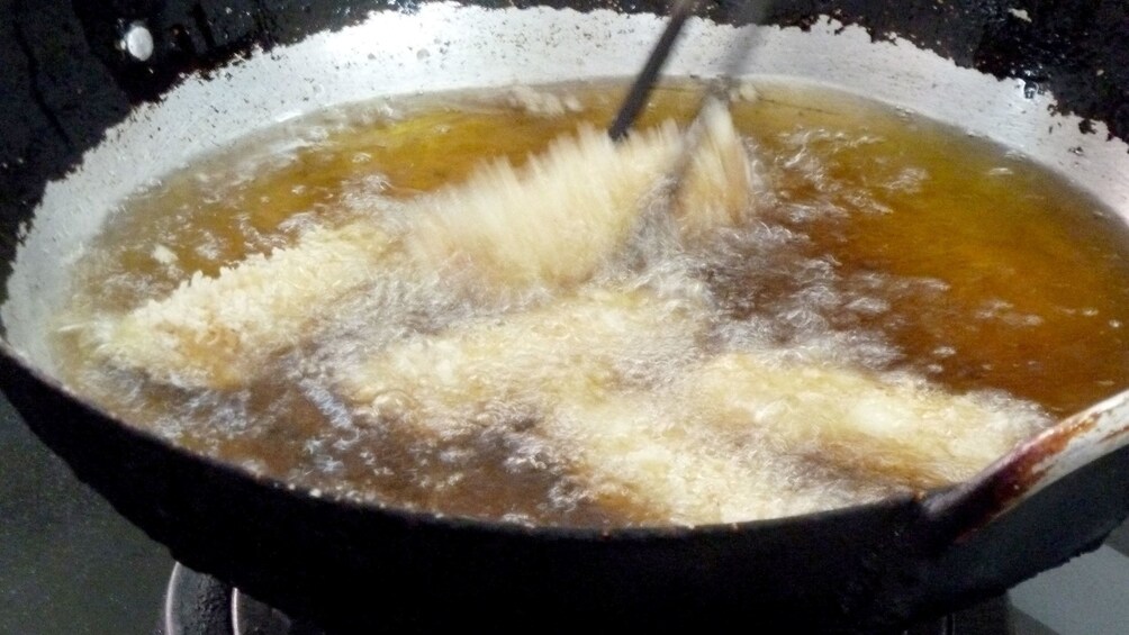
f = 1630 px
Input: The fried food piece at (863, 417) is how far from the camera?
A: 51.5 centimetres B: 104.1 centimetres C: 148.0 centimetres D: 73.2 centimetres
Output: A
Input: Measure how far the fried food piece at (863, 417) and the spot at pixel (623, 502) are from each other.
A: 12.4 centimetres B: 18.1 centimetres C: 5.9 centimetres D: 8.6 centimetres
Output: D
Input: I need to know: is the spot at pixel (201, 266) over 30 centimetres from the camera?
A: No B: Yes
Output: B
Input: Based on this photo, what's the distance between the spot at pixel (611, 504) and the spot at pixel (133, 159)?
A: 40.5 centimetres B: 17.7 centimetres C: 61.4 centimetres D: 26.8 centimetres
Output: D
